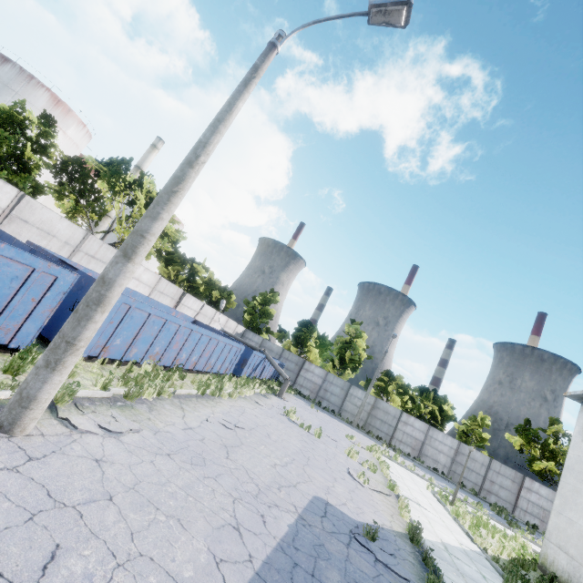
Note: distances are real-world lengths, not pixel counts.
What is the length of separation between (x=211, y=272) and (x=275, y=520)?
21.4 metres

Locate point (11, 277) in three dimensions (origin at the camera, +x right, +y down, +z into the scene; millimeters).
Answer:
(-5905, -298, 6145)

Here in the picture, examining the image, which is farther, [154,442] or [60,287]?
[60,287]

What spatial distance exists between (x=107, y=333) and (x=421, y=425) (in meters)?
31.1

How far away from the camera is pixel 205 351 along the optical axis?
48.6ft

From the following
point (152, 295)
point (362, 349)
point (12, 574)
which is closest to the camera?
point (12, 574)

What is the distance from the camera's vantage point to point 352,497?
949cm

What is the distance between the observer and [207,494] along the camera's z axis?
18.2 ft

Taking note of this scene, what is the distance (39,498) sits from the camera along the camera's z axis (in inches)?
143

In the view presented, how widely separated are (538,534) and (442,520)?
20862mm

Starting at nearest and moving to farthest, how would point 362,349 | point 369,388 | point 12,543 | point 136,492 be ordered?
point 12,543 → point 136,492 → point 369,388 → point 362,349

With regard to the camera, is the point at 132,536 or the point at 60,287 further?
the point at 60,287

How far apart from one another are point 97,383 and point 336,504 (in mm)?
7328

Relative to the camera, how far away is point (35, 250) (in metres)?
7.87

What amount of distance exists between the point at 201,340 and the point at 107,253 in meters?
7.11

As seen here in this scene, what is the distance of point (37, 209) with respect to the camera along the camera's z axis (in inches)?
471

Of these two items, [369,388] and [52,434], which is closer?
[52,434]

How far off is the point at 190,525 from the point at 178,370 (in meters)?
9.30

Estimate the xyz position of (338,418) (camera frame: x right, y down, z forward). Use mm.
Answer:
(4836, 13099, 30047)

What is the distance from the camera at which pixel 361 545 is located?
21.8 feet

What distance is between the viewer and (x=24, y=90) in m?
32.8

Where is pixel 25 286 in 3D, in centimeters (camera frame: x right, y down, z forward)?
(-584, -11, 641)

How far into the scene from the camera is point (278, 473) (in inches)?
325
